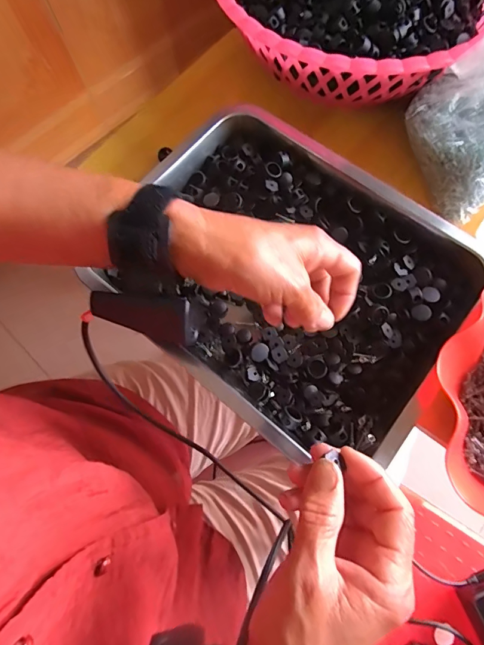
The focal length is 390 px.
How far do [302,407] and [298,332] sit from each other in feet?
0.22

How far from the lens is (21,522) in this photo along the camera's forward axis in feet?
0.73

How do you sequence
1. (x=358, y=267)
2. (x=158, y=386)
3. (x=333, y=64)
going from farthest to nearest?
(x=158, y=386)
(x=333, y=64)
(x=358, y=267)

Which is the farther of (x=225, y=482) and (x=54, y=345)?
(x=54, y=345)

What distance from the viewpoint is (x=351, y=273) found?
0.28 m

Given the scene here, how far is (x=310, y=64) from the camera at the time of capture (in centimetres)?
34.1

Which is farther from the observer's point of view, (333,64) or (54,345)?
(54,345)

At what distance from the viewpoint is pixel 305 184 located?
14.76 inches

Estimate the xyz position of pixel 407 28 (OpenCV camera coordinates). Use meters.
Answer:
(0.156, -0.276, 0.352)

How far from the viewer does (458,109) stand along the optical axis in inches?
13.65

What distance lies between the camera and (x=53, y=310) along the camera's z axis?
1.06 m

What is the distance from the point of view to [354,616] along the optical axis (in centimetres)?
18.7

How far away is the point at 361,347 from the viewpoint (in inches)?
13.23

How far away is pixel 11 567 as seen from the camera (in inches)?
8.73

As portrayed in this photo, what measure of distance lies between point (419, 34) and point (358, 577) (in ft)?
1.45

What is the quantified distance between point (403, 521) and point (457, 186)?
0.30 meters

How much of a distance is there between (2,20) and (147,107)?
124.8cm

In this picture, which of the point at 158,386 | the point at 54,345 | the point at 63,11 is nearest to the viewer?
the point at 158,386

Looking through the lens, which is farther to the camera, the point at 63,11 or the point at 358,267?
the point at 63,11

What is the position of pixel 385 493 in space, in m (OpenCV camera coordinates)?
(0.078, 0.093, 0.214)

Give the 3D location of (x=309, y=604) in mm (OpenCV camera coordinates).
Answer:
(32, 132, 187)

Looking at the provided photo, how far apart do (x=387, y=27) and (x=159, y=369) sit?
1.448 feet

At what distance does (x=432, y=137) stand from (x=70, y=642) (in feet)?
1.59
